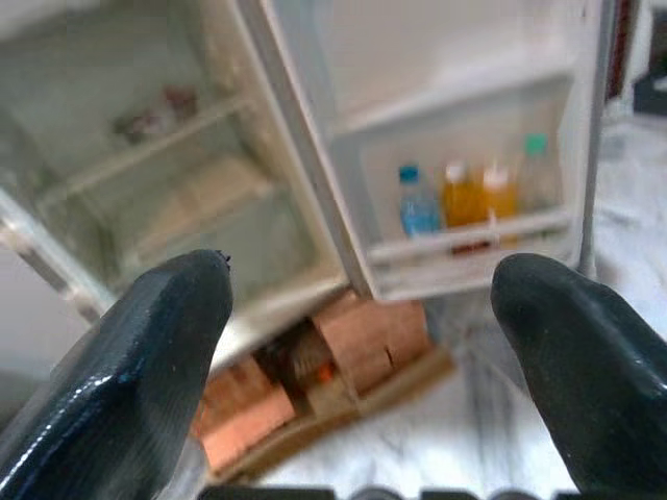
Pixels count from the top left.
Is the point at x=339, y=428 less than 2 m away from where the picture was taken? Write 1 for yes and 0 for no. 1
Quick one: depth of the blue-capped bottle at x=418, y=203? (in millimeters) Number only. 661
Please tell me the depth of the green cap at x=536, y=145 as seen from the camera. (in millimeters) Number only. 605
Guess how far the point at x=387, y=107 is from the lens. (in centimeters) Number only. 56.0
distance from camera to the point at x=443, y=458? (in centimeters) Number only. 79.1
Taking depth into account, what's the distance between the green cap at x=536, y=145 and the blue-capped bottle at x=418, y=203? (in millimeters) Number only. 184
